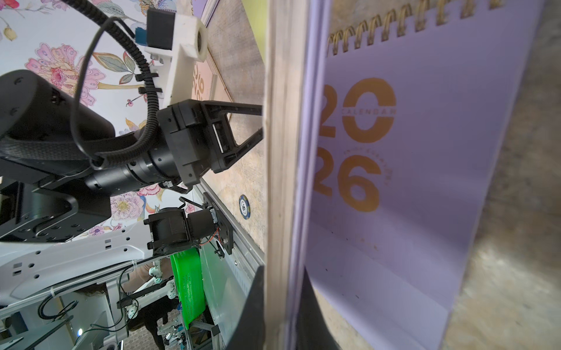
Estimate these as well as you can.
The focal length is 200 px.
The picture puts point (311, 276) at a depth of 8.5 inches.
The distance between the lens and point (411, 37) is 4.2 inches.
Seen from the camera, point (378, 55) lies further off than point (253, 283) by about 1.6 inches.
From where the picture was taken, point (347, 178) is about 6.2 inches away.
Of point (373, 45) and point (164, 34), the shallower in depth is point (373, 45).
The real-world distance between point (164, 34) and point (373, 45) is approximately 6.8 inches.
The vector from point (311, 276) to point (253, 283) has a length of 6.2 inches.
